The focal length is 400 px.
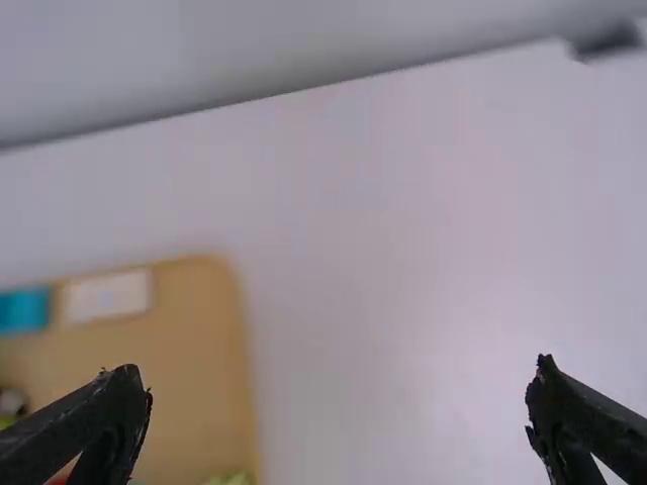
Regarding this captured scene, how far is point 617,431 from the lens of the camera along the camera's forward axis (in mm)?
66

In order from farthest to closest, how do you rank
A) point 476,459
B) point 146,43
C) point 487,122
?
point 487,122 > point 146,43 > point 476,459

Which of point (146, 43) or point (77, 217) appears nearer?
point (146, 43)

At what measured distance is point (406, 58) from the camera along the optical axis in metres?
0.366

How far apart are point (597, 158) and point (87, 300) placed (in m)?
0.429

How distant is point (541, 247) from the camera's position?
31.0 cm

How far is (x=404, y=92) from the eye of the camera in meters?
0.350

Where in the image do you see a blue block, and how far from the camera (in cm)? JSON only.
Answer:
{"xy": [20, 310], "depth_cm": 29.7}

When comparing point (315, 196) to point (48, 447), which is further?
point (315, 196)

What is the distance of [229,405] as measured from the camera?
11.51 inches

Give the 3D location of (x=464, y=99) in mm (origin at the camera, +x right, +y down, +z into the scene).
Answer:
(116, -129, 345)

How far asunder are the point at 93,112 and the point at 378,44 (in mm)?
268

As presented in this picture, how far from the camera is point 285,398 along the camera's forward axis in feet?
0.965

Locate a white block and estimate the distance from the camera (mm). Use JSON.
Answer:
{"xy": [104, 295], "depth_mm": 306}

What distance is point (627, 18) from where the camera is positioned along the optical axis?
36.3 cm

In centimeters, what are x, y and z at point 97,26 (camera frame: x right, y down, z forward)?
(-17.0, -15.9, 28.2)

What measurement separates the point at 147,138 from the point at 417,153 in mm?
240

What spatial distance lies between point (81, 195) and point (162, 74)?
5.02 inches

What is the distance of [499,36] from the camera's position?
1.186ft
